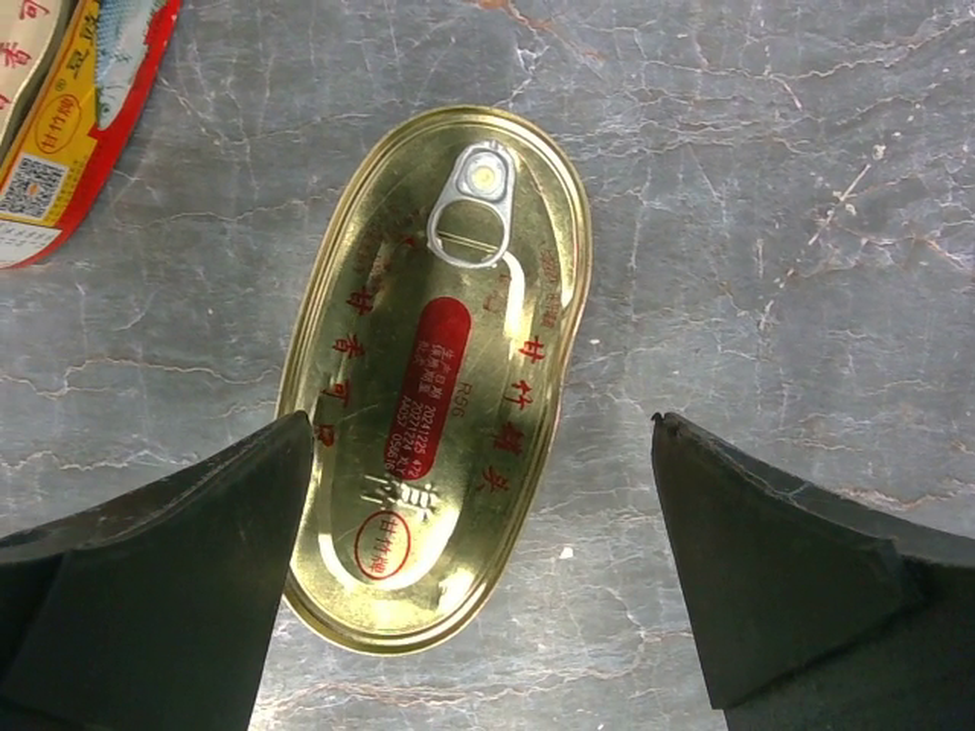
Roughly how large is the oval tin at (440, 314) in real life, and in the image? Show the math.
Actual span ≈ 14.7 cm
Edges: (356, 650), (492, 110)
Span in pixels = √((492 - 356)² + (650 - 110)²) = 557 px
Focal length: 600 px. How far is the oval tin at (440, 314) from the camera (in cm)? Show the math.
Depth = focal length · actual span / span in pixels = 600 · 14.7 / 557 = 15.8 cm
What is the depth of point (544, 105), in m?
0.190
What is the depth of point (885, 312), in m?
0.198
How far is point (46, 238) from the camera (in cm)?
18.1
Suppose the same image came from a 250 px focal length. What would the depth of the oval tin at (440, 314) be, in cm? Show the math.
Depth = focal length · actual span / span in pixels = 250 · 14.7 / 557 = 6.6 cm
